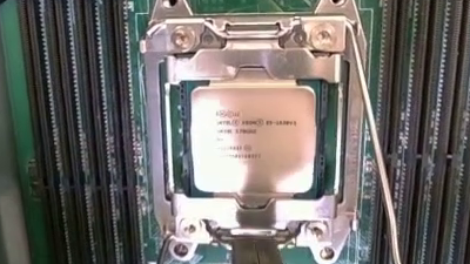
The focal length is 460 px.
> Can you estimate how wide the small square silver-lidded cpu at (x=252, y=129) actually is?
4.3cm
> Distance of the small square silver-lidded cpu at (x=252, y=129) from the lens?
15.9cm
